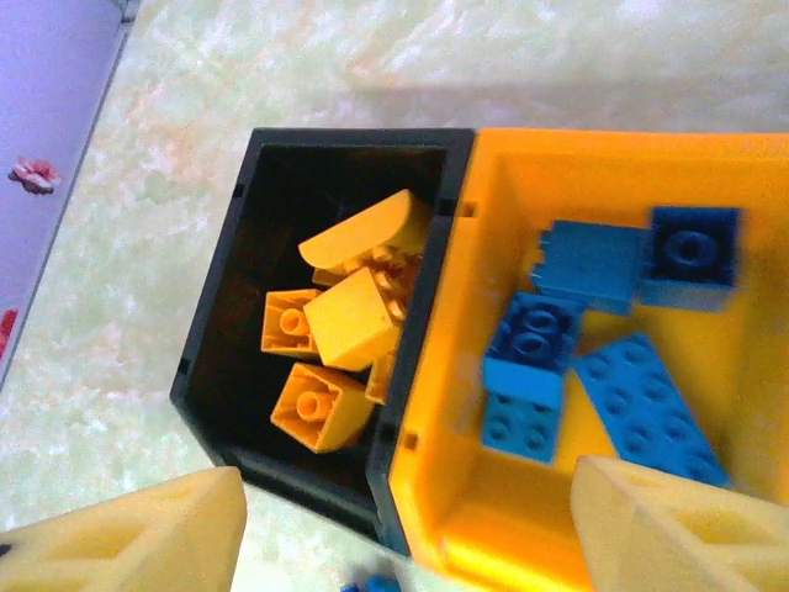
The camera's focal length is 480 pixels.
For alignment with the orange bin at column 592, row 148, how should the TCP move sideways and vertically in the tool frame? right by 6.8cm / up by 4.9cm
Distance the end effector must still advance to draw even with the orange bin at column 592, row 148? 10.9cm
